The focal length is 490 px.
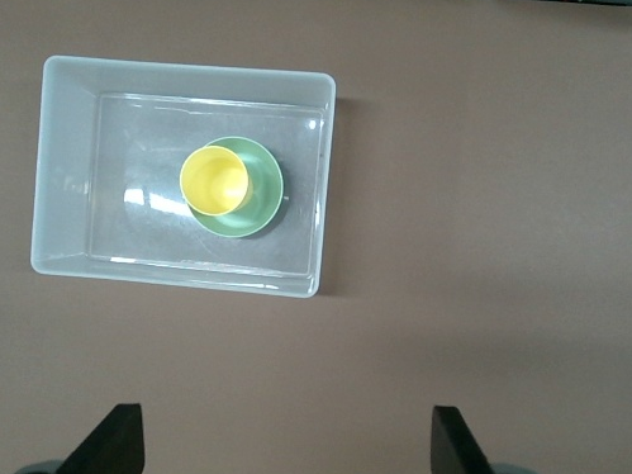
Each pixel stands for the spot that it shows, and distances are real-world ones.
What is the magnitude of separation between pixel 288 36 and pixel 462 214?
1.042 ft

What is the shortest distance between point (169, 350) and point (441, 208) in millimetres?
396

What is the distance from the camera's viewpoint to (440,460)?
0.454 ft

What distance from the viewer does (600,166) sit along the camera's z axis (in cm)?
61.3

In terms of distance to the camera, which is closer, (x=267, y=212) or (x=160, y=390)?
(x=267, y=212)

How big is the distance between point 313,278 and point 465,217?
0.679 feet

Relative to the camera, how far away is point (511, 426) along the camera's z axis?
0.617 m

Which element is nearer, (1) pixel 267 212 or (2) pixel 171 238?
(1) pixel 267 212

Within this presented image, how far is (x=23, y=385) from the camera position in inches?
25.36

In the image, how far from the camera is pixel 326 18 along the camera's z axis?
628 mm

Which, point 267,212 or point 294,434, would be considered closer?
point 267,212

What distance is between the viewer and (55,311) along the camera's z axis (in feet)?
2.107

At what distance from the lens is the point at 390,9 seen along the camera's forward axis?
0.625 metres

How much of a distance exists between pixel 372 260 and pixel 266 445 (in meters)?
0.278

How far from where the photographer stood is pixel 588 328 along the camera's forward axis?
2.012ft

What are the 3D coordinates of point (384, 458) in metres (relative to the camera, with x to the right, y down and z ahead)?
(0.088, 0.286, 0.625)

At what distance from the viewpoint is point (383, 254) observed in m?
0.624

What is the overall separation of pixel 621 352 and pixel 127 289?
638 mm

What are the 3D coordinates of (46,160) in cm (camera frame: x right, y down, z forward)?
(-30.3, -8.6, 55.2)

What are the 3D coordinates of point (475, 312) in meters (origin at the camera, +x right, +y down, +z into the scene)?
(0.202, 0.096, 0.619)

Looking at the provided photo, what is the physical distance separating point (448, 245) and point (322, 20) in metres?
0.327
